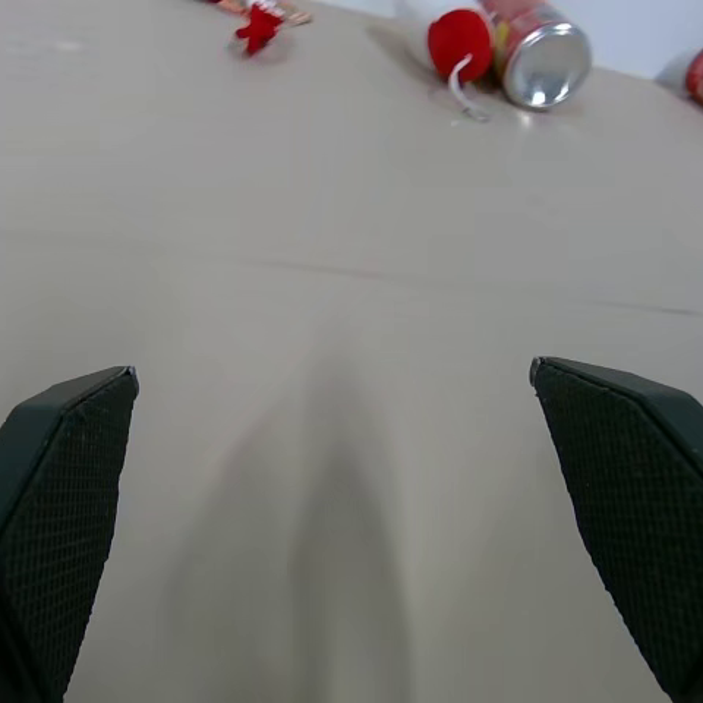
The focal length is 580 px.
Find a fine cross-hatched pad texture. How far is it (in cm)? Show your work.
Pixel: (66, 500)
Opposite edges: (23, 643), (98, 391)
Span in pixels = sqrt((98 - 23)**2 + (643 - 391)**2) = 263 px
True span ~ 3.4 cm
Distance = focal length * true span / span in pixels = 580 * 3.4 / 263 = 7.5 cm
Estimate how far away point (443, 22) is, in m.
0.372
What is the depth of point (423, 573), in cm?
13.3
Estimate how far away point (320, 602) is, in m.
0.123
